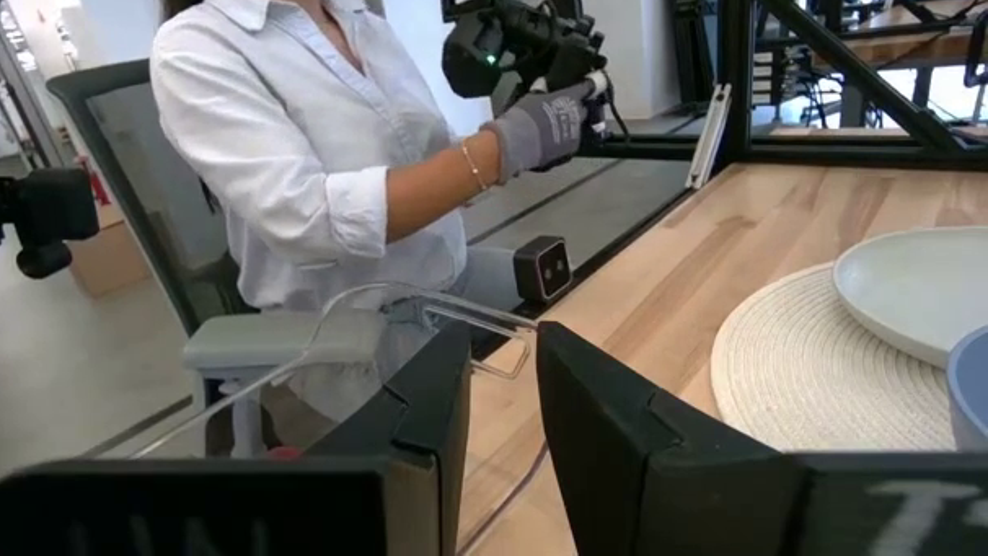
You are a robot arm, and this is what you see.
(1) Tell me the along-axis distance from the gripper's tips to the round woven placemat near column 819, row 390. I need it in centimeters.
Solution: Approximately 18.2 centimeters.
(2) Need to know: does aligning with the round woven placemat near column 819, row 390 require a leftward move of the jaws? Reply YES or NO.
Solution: NO.
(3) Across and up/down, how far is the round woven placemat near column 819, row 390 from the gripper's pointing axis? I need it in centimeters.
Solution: Right: 20.8 centimeters, down: 13.2 centimeters.
